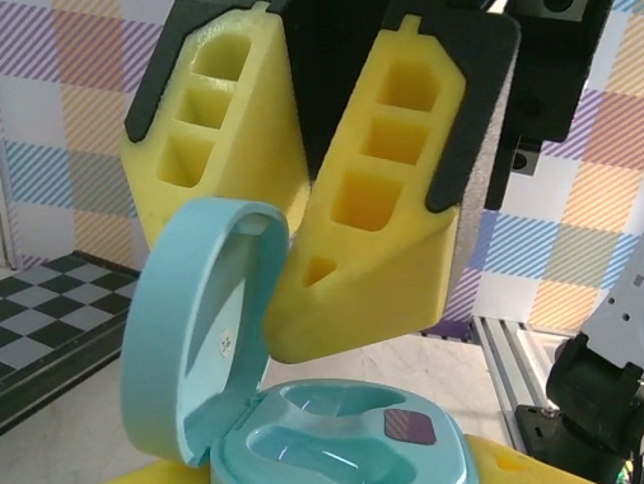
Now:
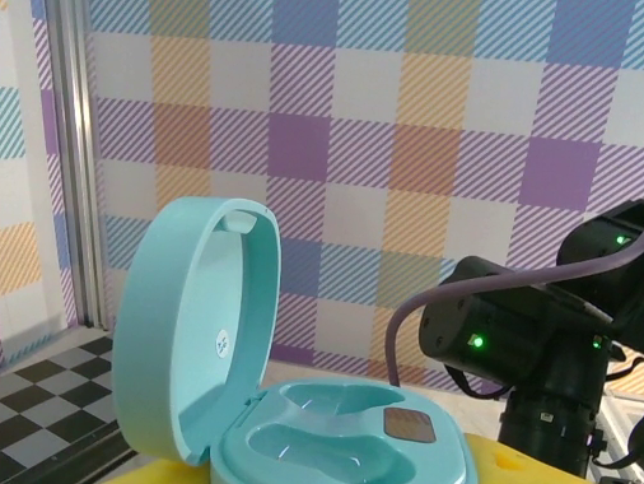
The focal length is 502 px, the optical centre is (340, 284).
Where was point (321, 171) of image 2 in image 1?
hidden
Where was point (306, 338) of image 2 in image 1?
hidden
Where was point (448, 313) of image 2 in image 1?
moved
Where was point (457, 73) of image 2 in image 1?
out of view
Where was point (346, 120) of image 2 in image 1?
hidden
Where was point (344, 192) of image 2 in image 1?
hidden
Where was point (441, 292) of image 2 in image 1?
moved
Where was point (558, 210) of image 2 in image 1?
hidden
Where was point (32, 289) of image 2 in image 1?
out of view
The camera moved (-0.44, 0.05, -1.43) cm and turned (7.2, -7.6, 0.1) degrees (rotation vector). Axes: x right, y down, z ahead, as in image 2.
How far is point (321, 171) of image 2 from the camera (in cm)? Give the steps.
Same point in image 1: hidden, so can't triangulate
Depth by eye ~ 70.8 cm
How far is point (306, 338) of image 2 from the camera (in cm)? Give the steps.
Same point in image 1: hidden, so can't triangulate
Depth by eye ~ 79.2 cm
